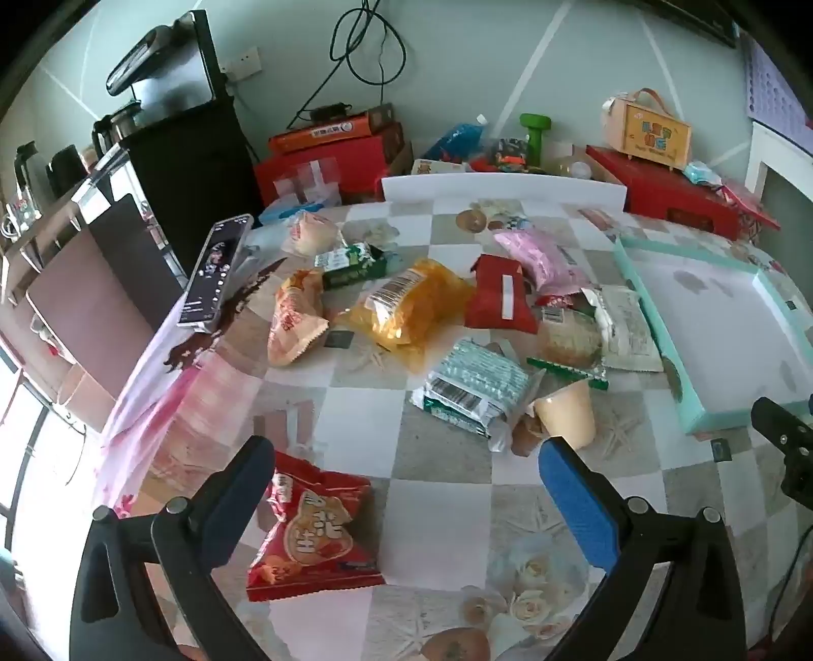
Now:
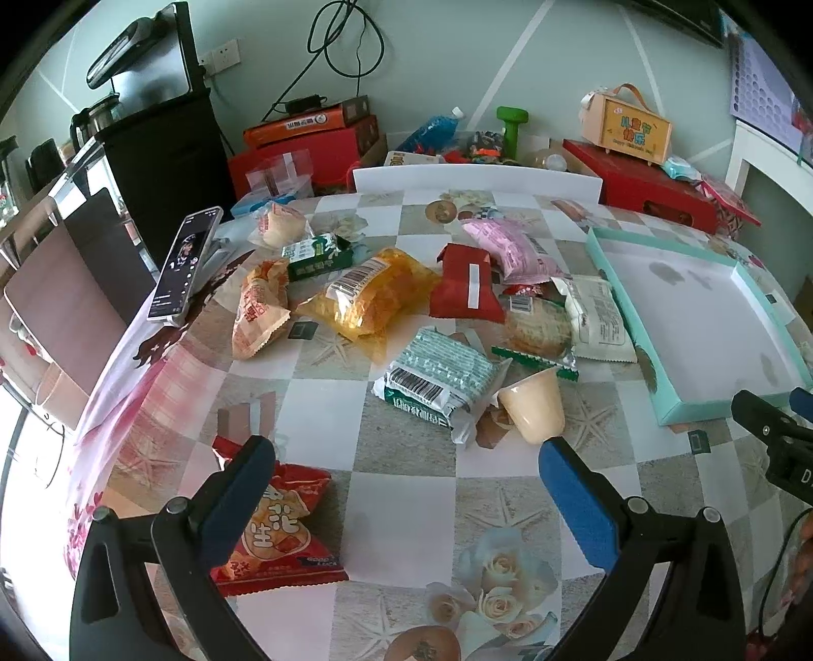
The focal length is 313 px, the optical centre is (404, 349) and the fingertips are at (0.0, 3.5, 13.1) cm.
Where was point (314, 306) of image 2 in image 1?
[352, 316]
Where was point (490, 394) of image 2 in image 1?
[525, 404]
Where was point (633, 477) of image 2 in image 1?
[658, 485]
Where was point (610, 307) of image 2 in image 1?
[638, 317]
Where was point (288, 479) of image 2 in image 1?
[329, 486]
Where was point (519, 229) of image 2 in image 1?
[549, 240]
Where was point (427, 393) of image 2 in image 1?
[466, 403]
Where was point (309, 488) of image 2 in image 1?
[349, 495]
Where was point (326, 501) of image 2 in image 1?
[366, 507]
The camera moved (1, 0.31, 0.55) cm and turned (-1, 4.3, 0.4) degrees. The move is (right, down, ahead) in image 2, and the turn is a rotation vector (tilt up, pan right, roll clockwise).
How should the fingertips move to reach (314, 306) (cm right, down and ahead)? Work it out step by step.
Same point in image 1: (352, 316)
Lens distortion: too large to triangulate
Depth by eye ≈ 21.9 cm
Right of the camera ≈ -6.5 cm
Down from the camera ≈ -3.2 cm
Offset = (right, down, depth) − fingertips = (-6.5, -3.2, 21.9) − (0.0, 3.5, 13.1) = (-6.5, -6.7, 8.8) cm
If I closed now, would that point be between the fingertips? no
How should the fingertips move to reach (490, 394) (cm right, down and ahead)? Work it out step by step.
Same point in image 1: (525, 404)
Lens distortion: small
With the camera's turn undone = (525, 404) rotated by (1, -4.3, -0.4) degrees = (499, 396)
Shift in x = 499 − 490 = 9 px, too small to triangulate
Depth by eye ≈ 18.7 cm
Right of the camera ≈ 5.3 cm
Down from the camera ≈ 2.8 cm
Offset = (right, down, depth) − fingertips = (5.3, 2.8, 18.7) − (0.0, 3.5, 13.1) = (5.3, -0.7, 5.6) cm
If I closed now, would that point be between the fingertips? no
